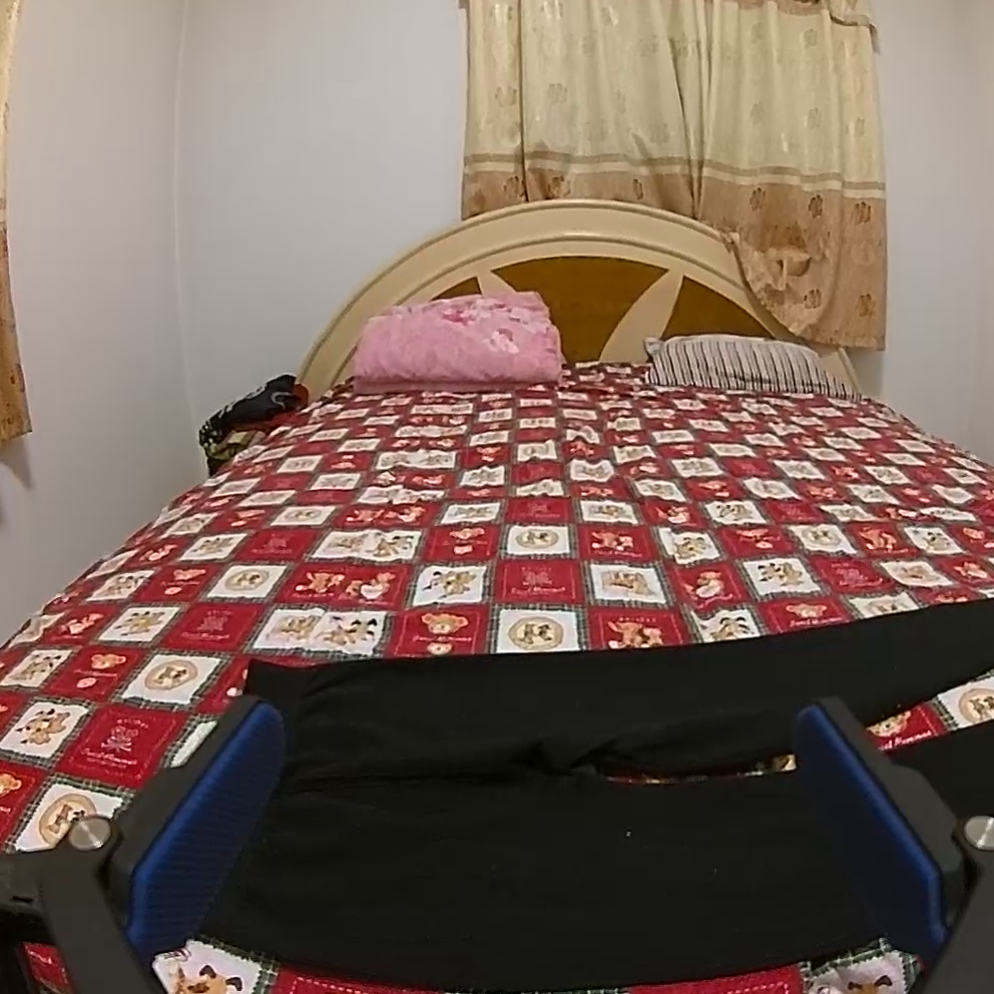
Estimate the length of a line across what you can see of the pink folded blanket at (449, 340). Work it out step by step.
True size ≈ 52.4 cm
Edge pixels: (355, 349), (558, 331)
Size in pixels = √((558 - 355)² + (349 - 331)²) = 204 px
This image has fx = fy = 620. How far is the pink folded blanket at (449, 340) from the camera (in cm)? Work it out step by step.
Distance = focal length · true size / size in pixels = 620 · 52.4 / 204 = 159.3 cm
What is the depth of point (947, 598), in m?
0.52
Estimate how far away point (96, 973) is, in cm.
4.2
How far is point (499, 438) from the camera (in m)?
1.08
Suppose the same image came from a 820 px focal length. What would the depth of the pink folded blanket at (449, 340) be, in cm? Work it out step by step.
Distance = focal length · true size / size in pixels = 820 · 52.4 / 204 = 210.6 cm
